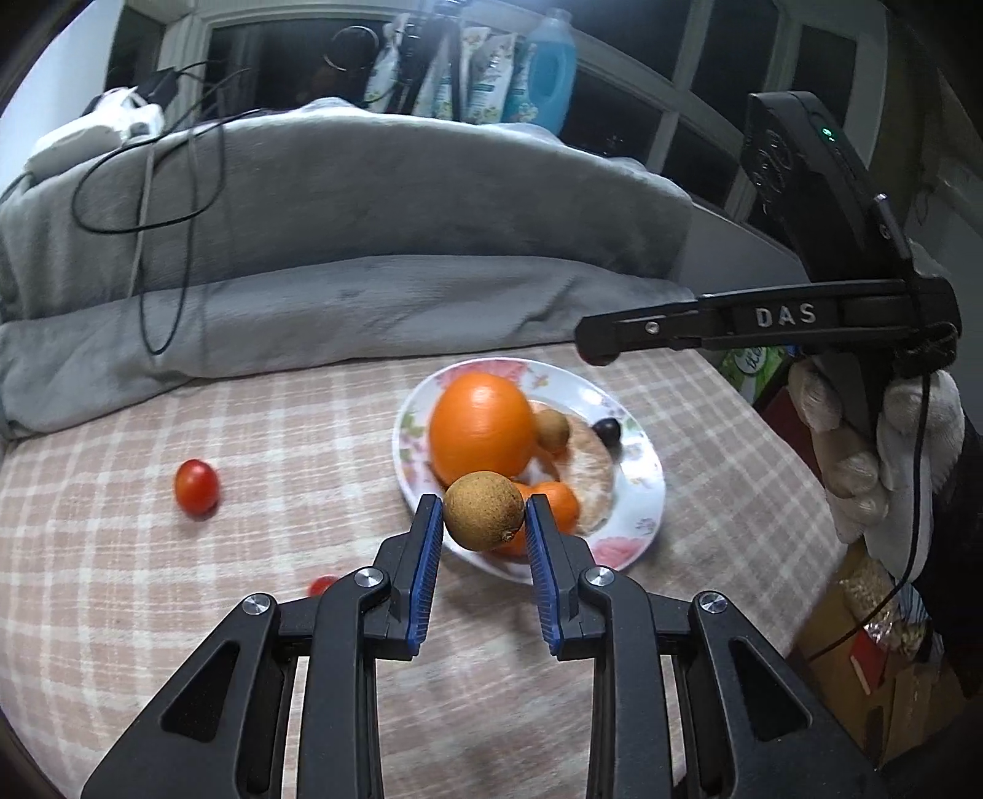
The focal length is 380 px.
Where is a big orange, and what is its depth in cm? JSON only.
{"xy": [483, 428], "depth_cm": 19.5}
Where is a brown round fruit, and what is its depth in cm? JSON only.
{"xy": [483, 503], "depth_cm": 11.1}
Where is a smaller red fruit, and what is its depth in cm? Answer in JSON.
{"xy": [196, 481], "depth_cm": 16.8}
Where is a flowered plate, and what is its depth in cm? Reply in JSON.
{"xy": [619, 542], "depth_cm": 19.9}
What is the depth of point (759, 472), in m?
0.305
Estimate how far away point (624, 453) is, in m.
0.258
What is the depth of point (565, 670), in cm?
16.0
